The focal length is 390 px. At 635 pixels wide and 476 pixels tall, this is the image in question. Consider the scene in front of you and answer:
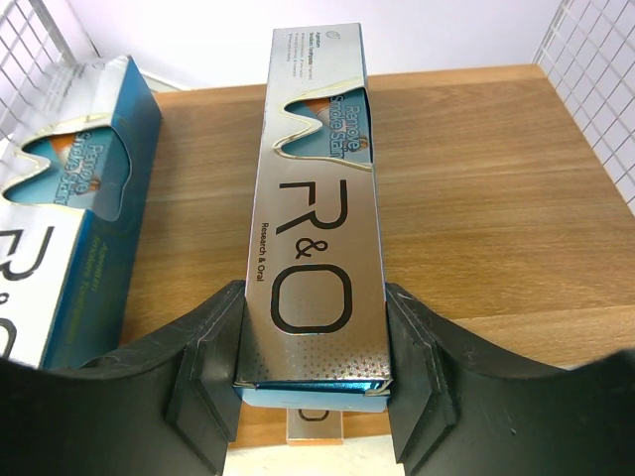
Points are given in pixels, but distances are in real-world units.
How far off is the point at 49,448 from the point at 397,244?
0.505ft

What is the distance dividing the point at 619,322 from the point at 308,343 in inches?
5.22

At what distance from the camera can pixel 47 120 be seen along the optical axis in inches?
7.14

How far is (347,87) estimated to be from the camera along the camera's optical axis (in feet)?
0.595

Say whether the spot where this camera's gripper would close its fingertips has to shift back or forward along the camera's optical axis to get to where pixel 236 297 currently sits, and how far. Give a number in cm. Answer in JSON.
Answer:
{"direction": "back", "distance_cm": 2.4}

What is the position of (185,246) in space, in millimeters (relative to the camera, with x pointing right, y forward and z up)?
(-62, 184, -5)

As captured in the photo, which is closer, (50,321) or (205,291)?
(50,321)

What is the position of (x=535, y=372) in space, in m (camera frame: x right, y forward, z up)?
(0.035, 0.062, -0.022)

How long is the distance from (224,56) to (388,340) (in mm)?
533

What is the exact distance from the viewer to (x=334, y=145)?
162 mm

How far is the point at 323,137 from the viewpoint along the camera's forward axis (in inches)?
6.49

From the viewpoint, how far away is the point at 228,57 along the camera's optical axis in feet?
1.788

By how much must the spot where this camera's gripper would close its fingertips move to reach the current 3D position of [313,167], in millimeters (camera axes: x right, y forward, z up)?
(2, 6, 46)

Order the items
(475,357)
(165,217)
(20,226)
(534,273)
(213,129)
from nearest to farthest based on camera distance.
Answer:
1. (475,357)
2. (20,226)
3. (534,273)
4. (165,217)
5. (213,129)

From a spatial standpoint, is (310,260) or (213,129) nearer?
(310,260)

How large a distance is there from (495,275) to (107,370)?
0.155m

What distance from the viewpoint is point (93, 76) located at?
7.81 inches

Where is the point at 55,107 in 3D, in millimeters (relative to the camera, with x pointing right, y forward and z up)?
(-126, 186, 62)

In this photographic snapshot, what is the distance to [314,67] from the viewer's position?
0.190m

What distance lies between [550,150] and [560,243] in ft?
0.198

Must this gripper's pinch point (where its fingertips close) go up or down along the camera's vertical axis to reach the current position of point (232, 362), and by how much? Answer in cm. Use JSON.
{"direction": "down", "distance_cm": 2.0}

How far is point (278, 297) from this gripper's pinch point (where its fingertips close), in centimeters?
2.5

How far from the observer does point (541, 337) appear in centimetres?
15.5

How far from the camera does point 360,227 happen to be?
13.9 cm

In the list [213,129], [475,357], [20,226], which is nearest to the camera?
[475,357]

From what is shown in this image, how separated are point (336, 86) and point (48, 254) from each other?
138mm

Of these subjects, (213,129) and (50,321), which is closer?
(50,321)
